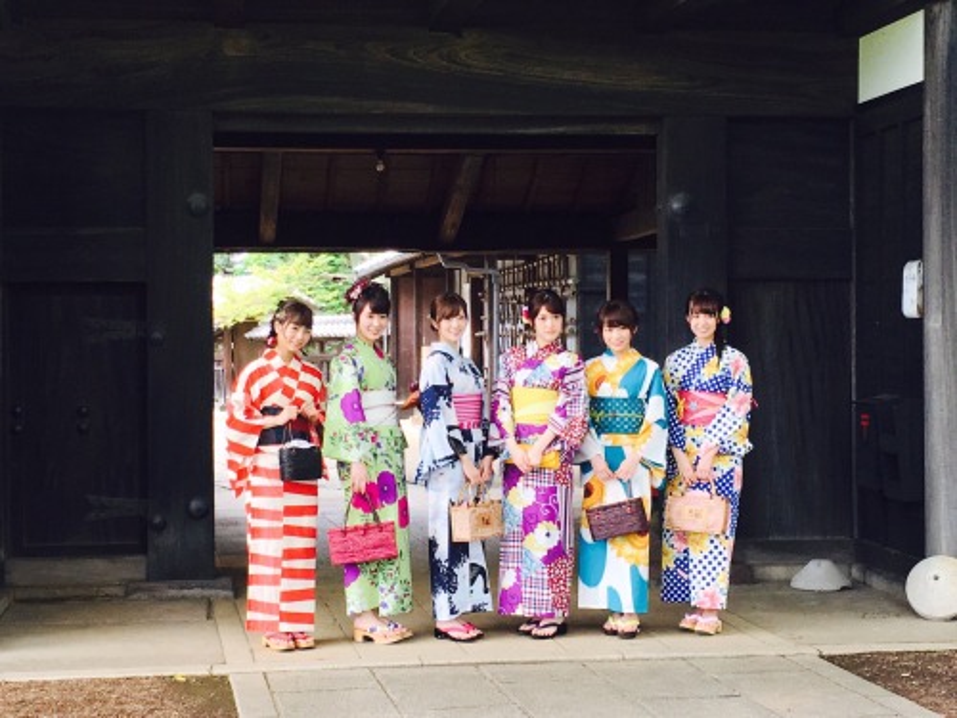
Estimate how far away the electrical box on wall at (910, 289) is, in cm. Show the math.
Endpoints: (912, 260), (912, 319)
Real span: about 29.3 cm
Span in the image = 319 - 260 = 59 px
Focal length: about 1530 px
Depth = focal length * real span / span in the image = 1530 * 29.3 / 59 = 759.8 cm
